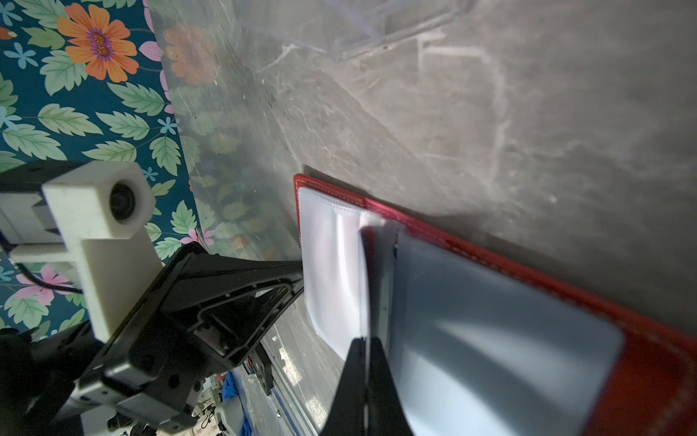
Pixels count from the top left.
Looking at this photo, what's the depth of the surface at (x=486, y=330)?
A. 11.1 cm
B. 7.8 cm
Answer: B.
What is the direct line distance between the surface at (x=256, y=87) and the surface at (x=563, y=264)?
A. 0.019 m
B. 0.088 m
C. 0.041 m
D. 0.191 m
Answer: D.
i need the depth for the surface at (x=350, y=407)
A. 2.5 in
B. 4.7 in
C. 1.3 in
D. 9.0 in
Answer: A.
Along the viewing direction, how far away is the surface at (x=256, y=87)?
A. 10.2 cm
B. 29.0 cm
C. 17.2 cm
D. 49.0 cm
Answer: C.
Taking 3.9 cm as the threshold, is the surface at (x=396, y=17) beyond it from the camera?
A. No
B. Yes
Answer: B.
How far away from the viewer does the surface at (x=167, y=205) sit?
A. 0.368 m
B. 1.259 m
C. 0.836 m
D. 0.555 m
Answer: D.
